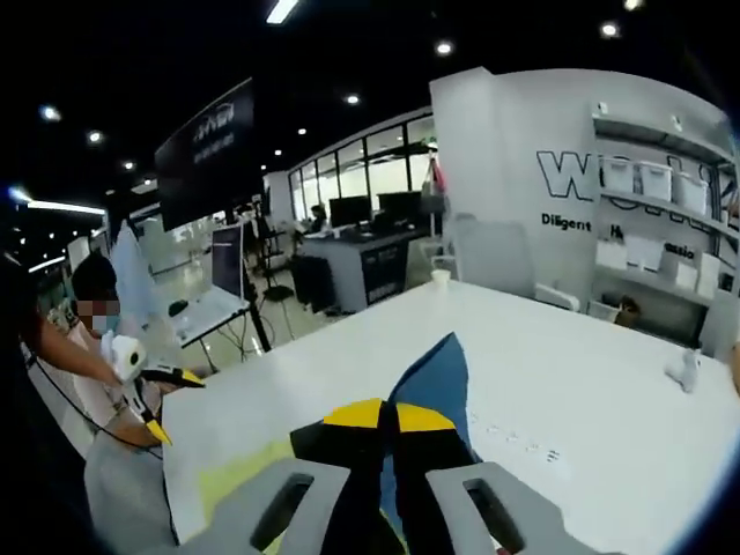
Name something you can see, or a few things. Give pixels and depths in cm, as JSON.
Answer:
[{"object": "table", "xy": [579, 394], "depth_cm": 36.3}, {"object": "blue sleeve", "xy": [434, 383], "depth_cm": 13.0}]

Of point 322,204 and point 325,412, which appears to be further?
point 322,204

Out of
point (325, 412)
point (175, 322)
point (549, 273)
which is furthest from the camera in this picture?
point (549, 273)

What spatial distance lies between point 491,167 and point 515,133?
47.0 centimetres

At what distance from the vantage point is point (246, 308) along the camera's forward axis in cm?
65.6

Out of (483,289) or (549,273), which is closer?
(483,289)

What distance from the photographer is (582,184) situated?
1.53m

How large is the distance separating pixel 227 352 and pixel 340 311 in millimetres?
1308

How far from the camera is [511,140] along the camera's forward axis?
73.45 inches

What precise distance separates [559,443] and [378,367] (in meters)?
0.44

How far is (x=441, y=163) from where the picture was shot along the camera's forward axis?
2371mm

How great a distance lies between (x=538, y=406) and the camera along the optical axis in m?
0.38

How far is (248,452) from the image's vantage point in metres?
0.33

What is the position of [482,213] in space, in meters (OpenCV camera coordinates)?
(1.017, -0.779, 2.278)

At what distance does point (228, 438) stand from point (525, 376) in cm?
65.2

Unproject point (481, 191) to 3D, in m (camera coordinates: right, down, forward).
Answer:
(0.995, -0.995, 2.202)

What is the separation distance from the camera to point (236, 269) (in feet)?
2.13

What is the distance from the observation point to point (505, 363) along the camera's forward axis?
51.6 cm
